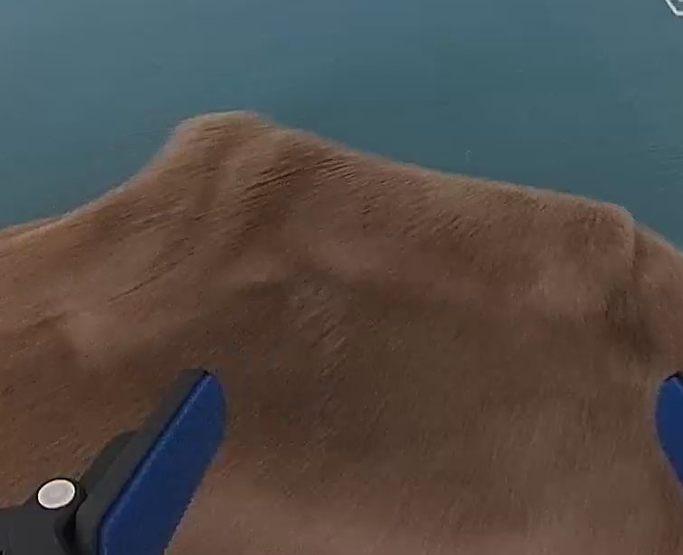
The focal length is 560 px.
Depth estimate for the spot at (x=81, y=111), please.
8.7 inches or so.
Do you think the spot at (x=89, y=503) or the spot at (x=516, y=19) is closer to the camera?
The spot at (x=89, y=503) is nearer the lens.
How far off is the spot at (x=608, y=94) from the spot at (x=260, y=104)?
It's about 6.4 inches.
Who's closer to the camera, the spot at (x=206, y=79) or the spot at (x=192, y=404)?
Looks like the spot at (x=192, y=404).
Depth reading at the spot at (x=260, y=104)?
Somewhere near 8.8 inches.
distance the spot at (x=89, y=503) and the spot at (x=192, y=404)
It comes to 1.4 inches.
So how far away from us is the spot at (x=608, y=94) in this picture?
Around 9.2 inches.
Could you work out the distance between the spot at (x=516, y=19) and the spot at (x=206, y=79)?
Somewhere around 6.2 inches.
